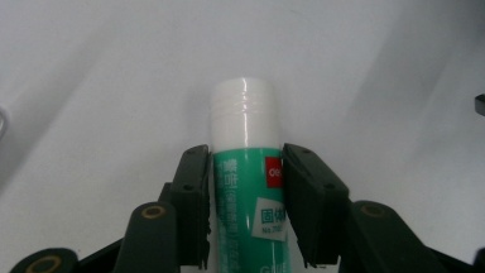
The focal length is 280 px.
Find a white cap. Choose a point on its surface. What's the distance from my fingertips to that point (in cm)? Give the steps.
Where the fingertips would meet: pixel (240, 170), depth ~ 11.4 cm
White cap: pixel (244, 106), depth ~ 8.4 cm
Ahead = object depth - fingertip depth = 8.4 - 11.4 = -3.0 cm
Right of the fingertips ~ -0.1 cm
Down from the fingertips ~ -2.1 cm
Distance = sqrt(ahead**2 + right**2 + down**2) = sqrt((-3.0)**2 + (-0.1)**2 + (-2.1)**2) = 3.7 cm
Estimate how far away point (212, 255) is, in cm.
10.5
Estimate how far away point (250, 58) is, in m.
0.12
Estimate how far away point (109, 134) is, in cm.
11.8
